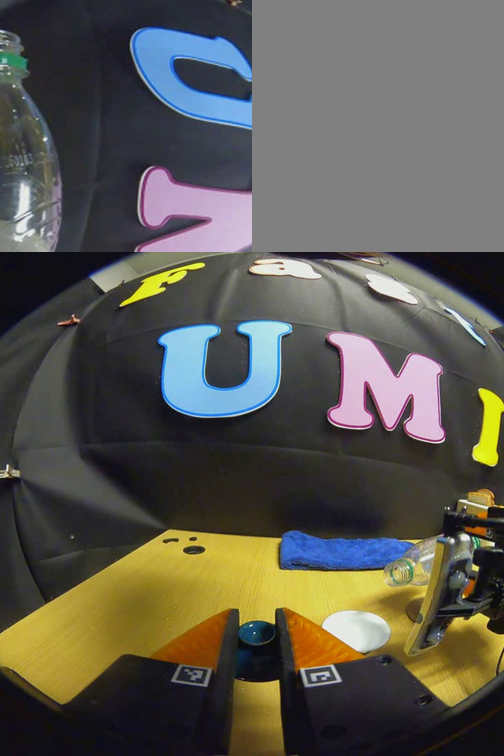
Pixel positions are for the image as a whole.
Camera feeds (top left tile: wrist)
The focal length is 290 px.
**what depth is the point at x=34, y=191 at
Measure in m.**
around 0.085 metres

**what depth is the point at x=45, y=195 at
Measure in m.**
around 0.090 metres

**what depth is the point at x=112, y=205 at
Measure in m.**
around 0.532 metres

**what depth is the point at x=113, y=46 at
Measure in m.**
around 0.696 metres

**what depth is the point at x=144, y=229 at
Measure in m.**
around 0.518 metres

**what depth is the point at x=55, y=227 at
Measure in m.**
around 0.097 metres

